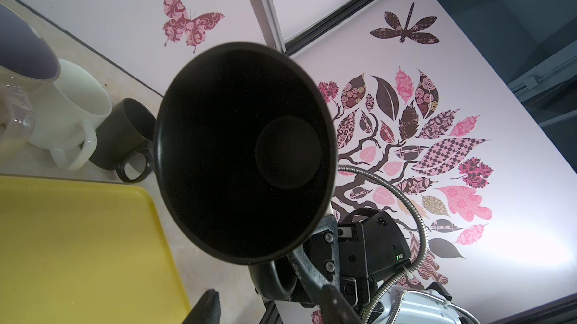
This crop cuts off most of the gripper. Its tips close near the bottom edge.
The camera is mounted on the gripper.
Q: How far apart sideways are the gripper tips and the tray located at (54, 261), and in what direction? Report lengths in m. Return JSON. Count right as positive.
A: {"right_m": -0.247}
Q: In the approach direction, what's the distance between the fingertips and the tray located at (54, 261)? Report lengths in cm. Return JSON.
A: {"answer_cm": 12.7}
